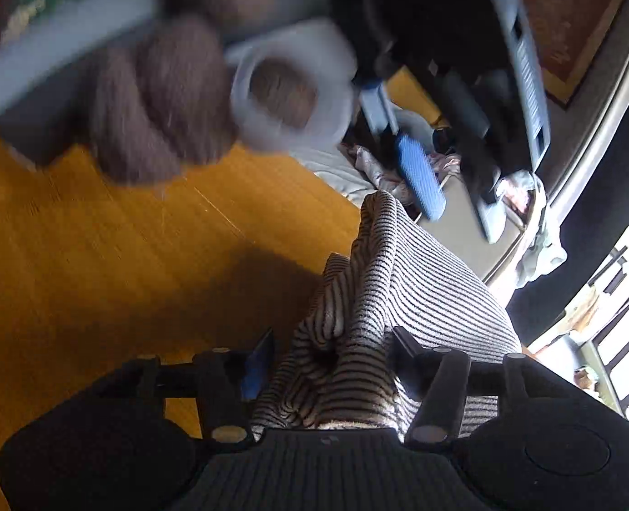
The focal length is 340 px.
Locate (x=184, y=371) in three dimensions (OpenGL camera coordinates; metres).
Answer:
(-0.036, -0.032, -0.086)

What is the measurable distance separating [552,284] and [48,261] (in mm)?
1394

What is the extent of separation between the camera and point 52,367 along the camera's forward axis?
0.356 ft

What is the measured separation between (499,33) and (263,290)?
206 millimetres

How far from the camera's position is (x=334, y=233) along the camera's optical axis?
0.380 m

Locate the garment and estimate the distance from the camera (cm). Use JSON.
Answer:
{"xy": [439, 282], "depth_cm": 17.4}

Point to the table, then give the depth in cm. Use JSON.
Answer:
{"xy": [98, 265], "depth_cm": 16.9}

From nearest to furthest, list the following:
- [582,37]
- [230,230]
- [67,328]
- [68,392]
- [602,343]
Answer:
[68,392] → [67,328] → [230,230] → [582,37] → [602,343]

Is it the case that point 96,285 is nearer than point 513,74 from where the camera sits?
No

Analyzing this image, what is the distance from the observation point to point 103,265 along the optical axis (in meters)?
0.171

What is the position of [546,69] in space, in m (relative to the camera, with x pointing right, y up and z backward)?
(1.095, 0.889, -1.153)

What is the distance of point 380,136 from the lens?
0.183 meters

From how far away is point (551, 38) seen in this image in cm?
109.6

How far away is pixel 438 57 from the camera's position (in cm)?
10.6

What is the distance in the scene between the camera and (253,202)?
33.6cm

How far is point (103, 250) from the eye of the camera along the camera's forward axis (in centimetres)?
17.9

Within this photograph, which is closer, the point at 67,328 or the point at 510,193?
the point at 67,328

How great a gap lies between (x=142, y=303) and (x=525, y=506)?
7.27 inches

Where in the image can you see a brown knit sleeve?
[157, 101]

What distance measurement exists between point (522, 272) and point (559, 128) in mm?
820
